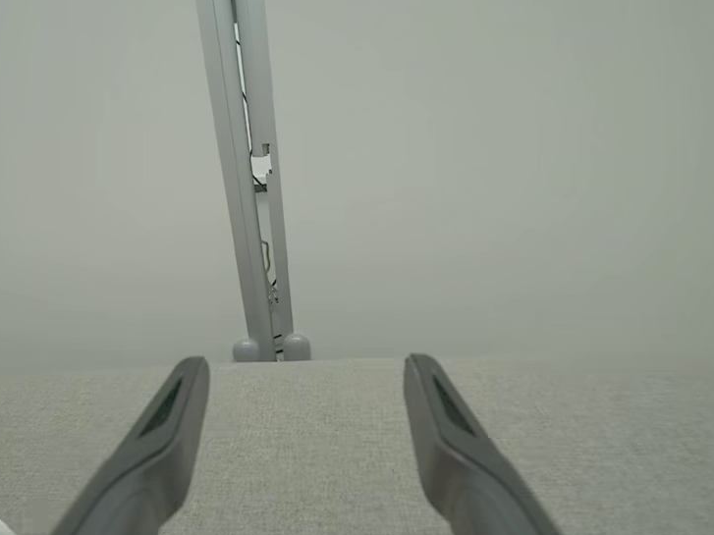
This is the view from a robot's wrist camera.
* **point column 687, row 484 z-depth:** 25.6 cm
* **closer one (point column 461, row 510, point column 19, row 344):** point column 461, row 510
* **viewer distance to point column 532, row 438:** 29.0 cm
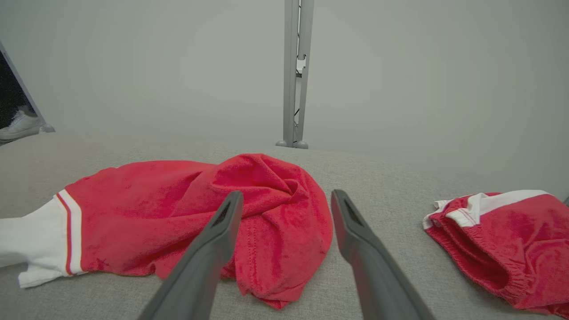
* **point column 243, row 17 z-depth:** 57.0 cm
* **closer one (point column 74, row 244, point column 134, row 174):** point column 74, row 244
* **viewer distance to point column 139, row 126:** 80.2 cm
